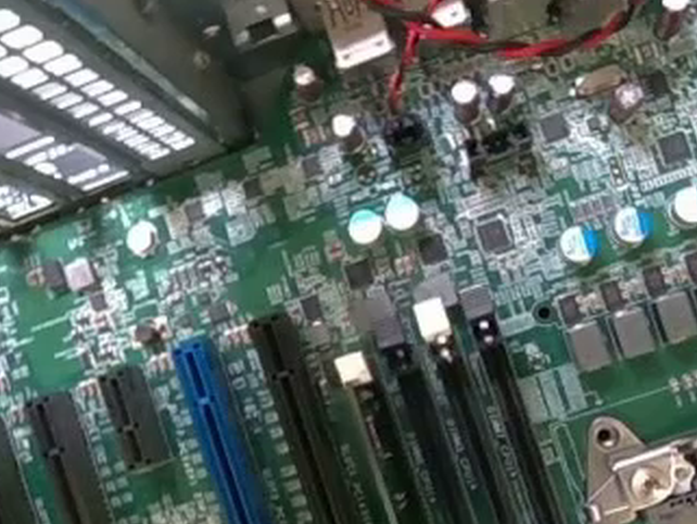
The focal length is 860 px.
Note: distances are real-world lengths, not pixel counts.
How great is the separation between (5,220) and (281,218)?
69mm

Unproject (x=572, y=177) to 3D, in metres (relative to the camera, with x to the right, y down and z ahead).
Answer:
(0.053, -0.020, 0.206)

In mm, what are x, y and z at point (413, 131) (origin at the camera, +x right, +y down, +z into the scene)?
(15, -29, 195)

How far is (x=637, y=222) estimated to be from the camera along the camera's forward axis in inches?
7.62

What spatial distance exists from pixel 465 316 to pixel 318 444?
47 mm

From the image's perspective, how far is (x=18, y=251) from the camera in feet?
0.743

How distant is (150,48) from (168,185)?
0.062 m

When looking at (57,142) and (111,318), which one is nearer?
(57,142)

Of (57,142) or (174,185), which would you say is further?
(174,185)

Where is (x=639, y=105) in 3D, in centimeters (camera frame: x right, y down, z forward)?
(6.5, -3.5, 19.5)

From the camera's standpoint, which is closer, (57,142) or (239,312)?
(57,142)

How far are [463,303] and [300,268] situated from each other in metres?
0.046

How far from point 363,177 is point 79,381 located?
0.090 meters

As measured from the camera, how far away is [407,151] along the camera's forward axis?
21.2cm

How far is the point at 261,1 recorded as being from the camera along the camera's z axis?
19.2 cm

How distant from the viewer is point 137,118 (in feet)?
0.593

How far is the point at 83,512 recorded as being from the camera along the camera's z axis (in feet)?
0.677

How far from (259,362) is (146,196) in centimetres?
5.3

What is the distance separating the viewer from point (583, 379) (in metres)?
0.201

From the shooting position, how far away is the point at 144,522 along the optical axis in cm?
21.4

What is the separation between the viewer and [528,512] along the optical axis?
196 millimetres
